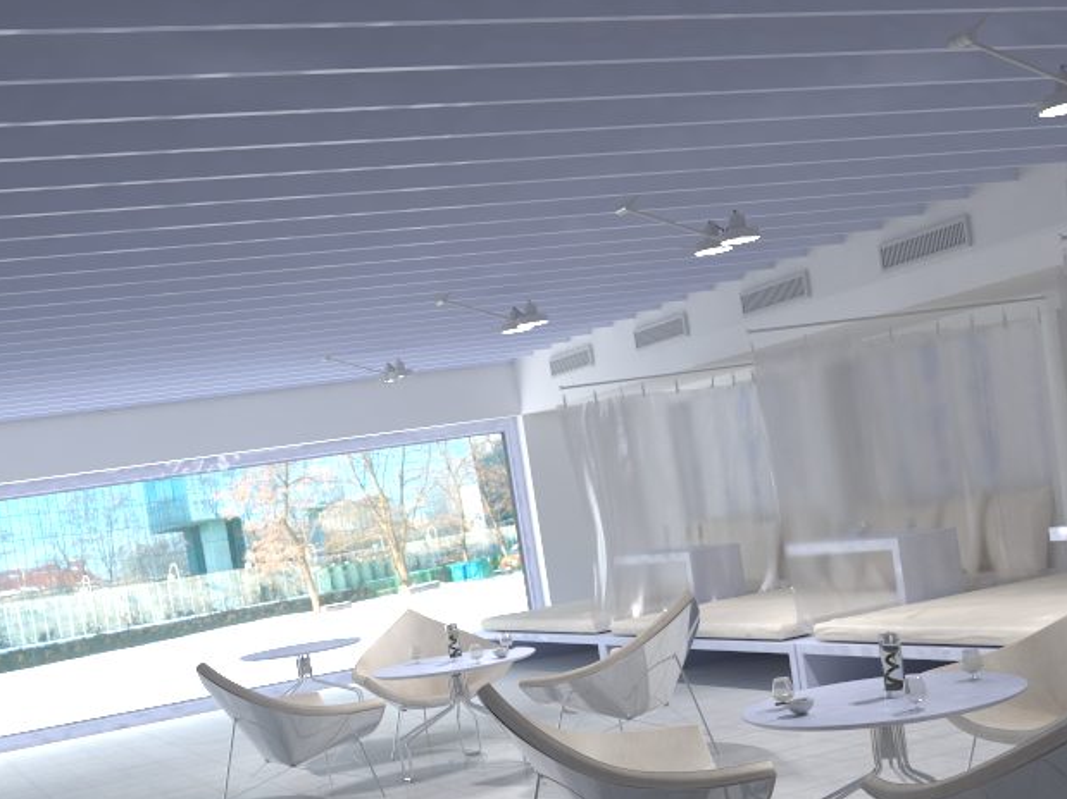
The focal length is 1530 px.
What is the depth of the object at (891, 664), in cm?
452.4
